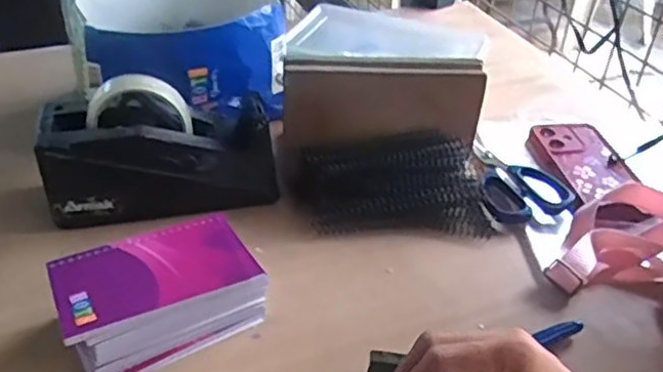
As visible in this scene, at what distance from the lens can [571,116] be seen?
85.0cm

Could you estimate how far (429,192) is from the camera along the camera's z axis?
618mm

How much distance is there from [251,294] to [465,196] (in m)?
0.243

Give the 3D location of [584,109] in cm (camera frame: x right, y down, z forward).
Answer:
(34.2, -10.4, 86.9)

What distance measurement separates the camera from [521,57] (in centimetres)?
94.6

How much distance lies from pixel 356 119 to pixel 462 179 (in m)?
0.124

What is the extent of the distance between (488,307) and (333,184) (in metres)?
0.173

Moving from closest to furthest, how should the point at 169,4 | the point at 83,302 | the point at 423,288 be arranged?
the point at 83,302 → the point at 423,288 → the point at 169,4

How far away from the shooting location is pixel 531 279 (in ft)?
1.815

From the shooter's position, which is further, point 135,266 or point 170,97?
point 170,97

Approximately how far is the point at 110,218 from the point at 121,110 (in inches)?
3.95

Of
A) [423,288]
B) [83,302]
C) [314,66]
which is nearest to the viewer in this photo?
[83,302]

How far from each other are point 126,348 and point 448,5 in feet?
2.778

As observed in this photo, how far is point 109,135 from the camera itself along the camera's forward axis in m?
0.548

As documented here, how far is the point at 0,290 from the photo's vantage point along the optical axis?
0.520m

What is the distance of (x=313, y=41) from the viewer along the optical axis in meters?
0.891

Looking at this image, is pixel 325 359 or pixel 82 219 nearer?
pixel 325 359

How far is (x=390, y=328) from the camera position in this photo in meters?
0.504

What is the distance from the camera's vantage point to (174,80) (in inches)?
25.22

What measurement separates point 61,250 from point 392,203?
0.976 ft

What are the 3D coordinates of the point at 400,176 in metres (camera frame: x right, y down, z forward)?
(0.066, -0.009, 0.614)

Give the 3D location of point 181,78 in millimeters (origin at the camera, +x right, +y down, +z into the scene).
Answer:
(-150, -108, 644)

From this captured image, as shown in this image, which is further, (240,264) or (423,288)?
(423,288)
